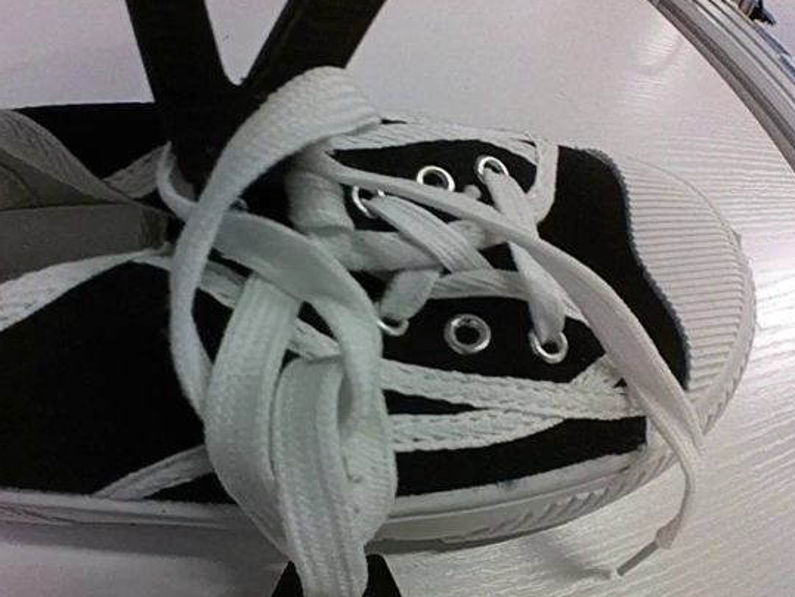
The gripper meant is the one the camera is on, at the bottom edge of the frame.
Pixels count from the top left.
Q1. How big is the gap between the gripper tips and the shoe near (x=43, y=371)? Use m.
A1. I'd put it at 0.07 m.

